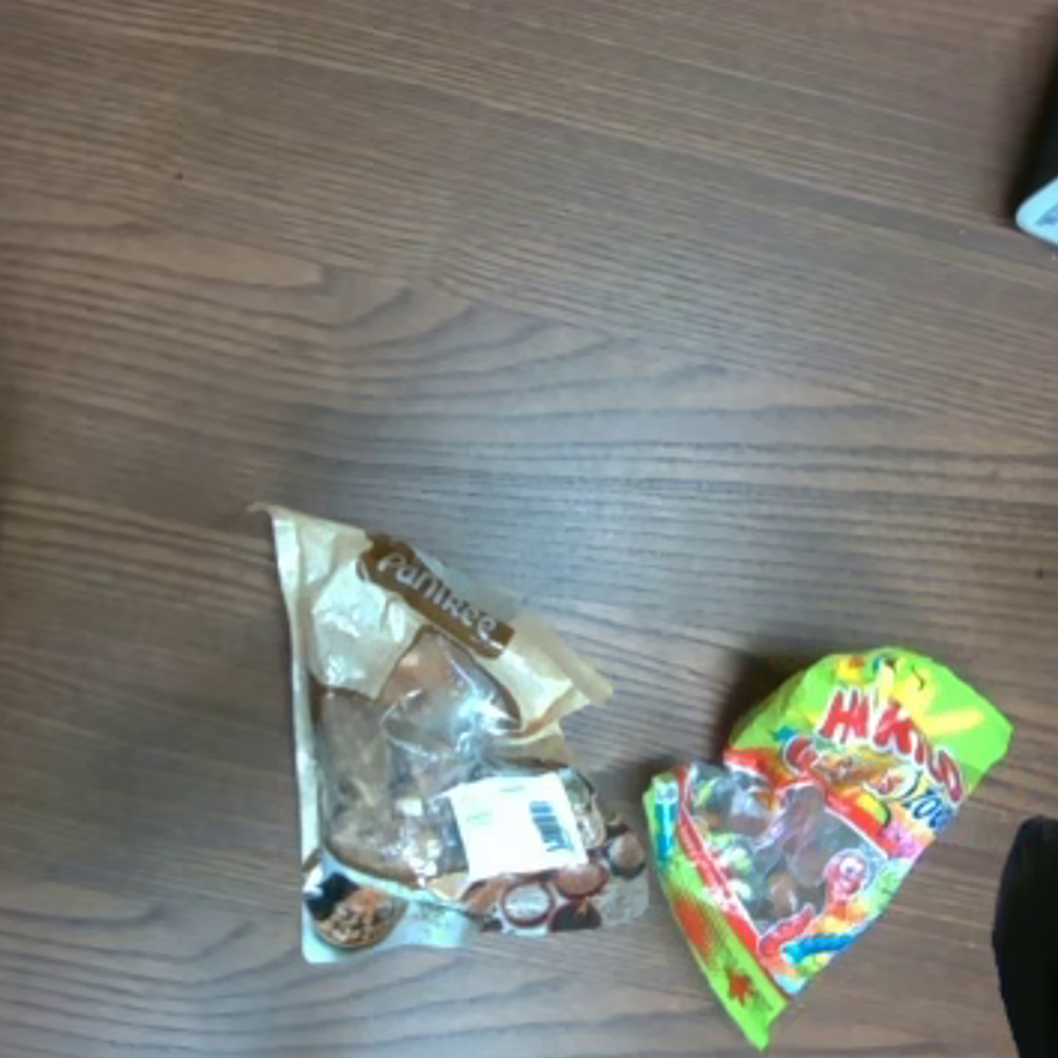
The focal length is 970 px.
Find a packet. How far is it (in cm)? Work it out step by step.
Location: (790, 829)
Edges: (689, 936), (928, 661)
Apparent size = √((928 - 689)² + (936 - 661)²) = 364 px
Real size ≈ 15.4 cm
Distance = focal length × real size / apparent size = 970 × 15.4 / 364 = 41.0 cm
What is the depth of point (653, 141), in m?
0.441
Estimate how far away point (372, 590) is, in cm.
40.9
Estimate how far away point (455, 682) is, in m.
0.397
